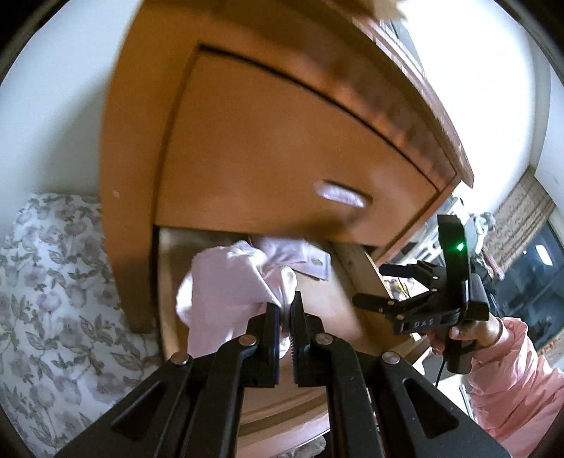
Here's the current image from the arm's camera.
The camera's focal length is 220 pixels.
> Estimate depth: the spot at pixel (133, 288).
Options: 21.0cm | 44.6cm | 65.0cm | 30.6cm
21.0cm
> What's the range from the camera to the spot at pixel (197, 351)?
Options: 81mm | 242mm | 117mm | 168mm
117mm
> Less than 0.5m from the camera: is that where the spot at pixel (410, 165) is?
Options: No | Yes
Yes
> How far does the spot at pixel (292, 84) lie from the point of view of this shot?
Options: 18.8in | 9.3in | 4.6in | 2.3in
4.6in
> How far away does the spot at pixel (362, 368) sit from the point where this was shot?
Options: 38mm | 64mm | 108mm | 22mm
64mm
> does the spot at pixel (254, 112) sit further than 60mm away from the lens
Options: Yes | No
Yes
